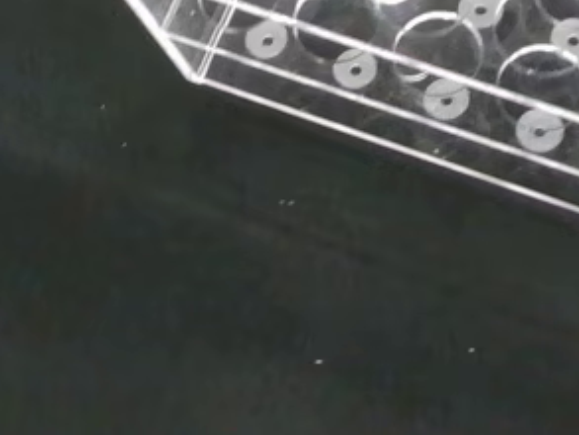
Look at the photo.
How much distance separates the camera from the point at (309,64)?
=> Depth: 29.8 cm.
What depth would a depth sensor at the camera report for the point at (374,261)?
=> It's roughly 28.6 cm from the lens.
From where this photo was taken, how far away is the point at (273,388)?
=> The point at (273,388) sits about 28.3 cm away.
